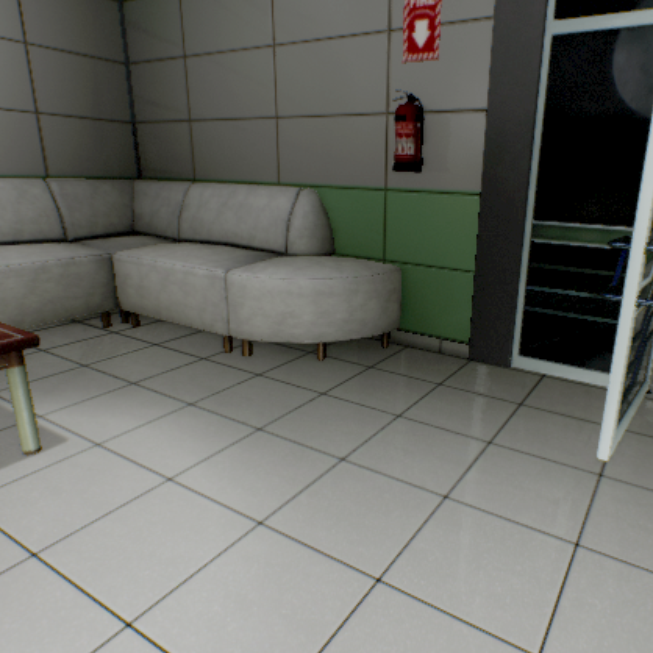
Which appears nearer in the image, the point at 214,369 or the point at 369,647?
the point at 369,647

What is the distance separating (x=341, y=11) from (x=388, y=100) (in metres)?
0.69

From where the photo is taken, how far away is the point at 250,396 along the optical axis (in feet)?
9.51

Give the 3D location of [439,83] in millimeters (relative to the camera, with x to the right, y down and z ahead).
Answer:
(729, -1536, 3088)

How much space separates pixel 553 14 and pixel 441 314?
6.23ft

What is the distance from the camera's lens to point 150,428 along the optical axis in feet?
8.43

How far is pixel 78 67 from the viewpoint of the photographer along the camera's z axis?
4.53m

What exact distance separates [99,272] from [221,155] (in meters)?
1.38

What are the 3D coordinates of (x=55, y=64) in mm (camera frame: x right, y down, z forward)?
(-2149, -2119, 4396)

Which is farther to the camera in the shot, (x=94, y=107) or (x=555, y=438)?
(x=94, y=107)

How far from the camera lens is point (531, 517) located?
1780 millimetres

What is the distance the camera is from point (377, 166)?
350cm

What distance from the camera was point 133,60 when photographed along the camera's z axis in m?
4.80

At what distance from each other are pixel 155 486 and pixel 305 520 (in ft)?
2.14

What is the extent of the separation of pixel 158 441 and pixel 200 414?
0.29 m

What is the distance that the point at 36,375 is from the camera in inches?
129

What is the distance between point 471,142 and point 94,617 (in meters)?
2.95

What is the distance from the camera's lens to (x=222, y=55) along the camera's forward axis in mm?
4142

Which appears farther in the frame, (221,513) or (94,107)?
(94,107)

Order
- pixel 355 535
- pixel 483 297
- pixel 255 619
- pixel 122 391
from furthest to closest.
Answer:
pixel 483 297
pixel 122 391
pixel 355 535
pixel 255 619

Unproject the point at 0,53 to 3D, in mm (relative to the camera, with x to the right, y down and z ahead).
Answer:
(-2384, -2034, 4108)

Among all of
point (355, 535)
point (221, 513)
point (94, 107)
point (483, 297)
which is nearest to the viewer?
point (355, 535)

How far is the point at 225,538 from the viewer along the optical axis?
1787mm
